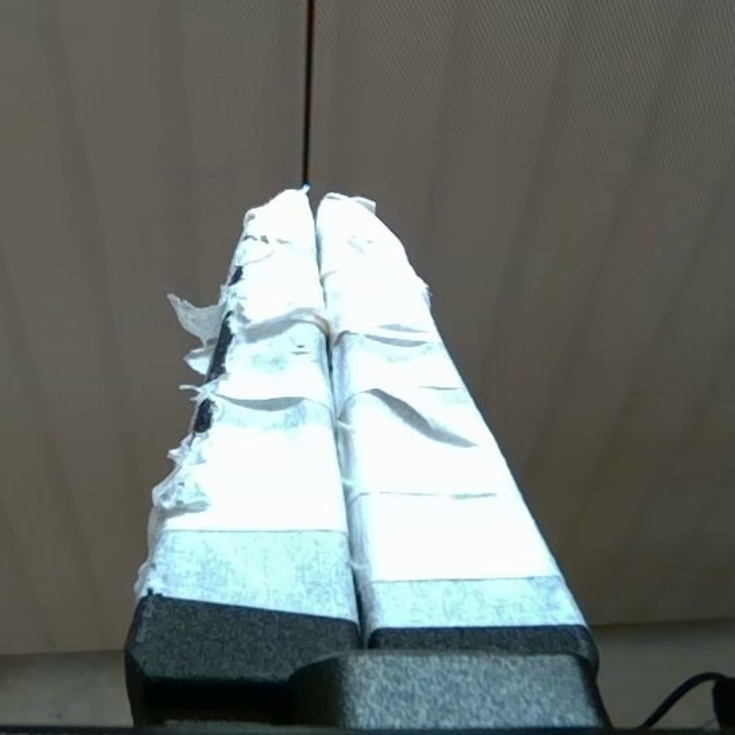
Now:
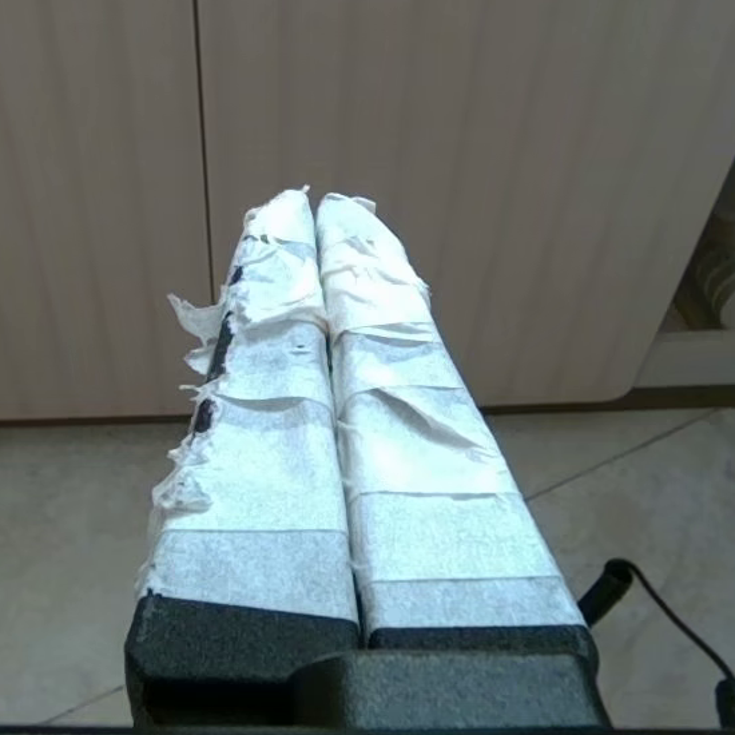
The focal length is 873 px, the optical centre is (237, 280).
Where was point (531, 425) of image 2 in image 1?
[668, 634]
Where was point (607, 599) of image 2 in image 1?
out of view
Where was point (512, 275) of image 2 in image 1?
[678, 501]
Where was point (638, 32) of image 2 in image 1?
out of view
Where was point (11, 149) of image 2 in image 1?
[37, 391]
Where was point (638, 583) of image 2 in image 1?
out of view
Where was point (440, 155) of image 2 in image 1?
[613, 384]
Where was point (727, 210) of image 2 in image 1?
out of view
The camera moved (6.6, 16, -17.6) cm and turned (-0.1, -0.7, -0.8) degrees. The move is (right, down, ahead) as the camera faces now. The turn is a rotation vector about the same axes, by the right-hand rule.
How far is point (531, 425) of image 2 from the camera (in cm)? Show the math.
In image 1: (668, 634)
Lens distortion: small
Without the rotation = (668, 634) rotated by (0.1, 0.7, 0.8) degrees = (676, 640)
Disparity in y = 640 - 425 = 215 px
Pixels from centre = 640 - 280 = 360 px
Depth = (focal length · move down - pixels from centre · move ahead) / disparity = (873 · 16 - 360 · (-17.6)) / 215 = (13968 - (-6336)) / 215 = 20304 / 215 = 94.4 cm
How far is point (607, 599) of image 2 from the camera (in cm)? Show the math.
In image 1: out of view, so can't triangulate
Depth ≈ 71.8 cm
